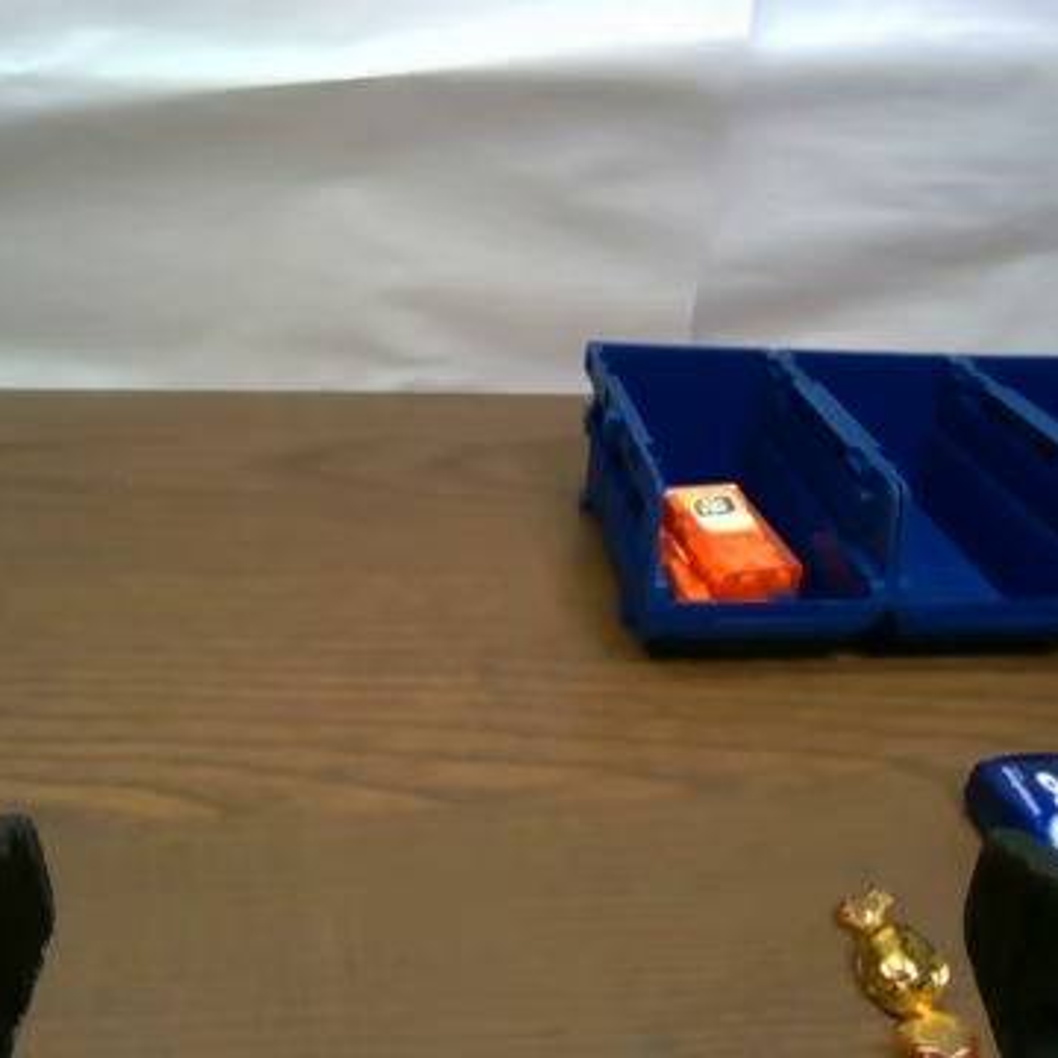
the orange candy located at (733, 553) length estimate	6cm
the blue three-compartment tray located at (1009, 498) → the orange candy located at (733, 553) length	16cm
